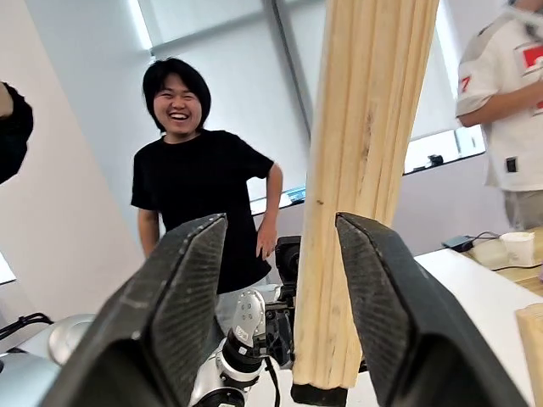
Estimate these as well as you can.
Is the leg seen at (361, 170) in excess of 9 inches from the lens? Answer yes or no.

no

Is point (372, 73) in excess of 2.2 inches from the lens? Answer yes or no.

yes

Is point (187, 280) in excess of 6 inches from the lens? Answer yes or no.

no

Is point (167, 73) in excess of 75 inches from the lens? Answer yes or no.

no

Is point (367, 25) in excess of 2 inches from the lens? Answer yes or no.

yes

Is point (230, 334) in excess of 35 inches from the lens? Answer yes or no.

no

